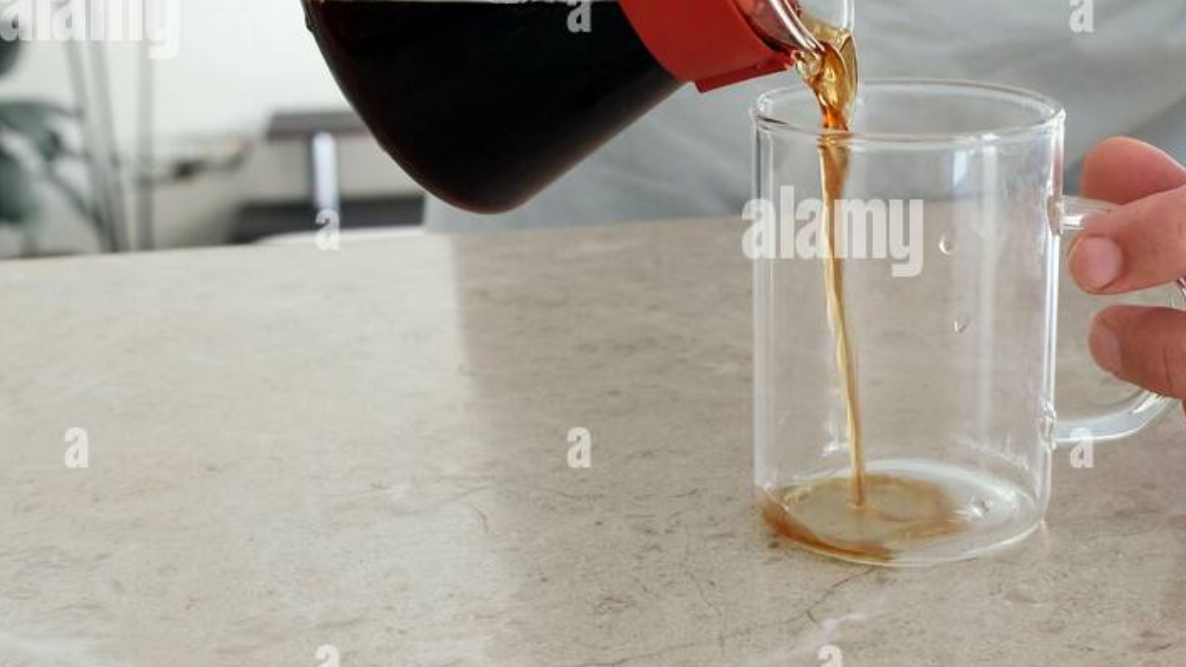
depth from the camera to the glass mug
658 mm
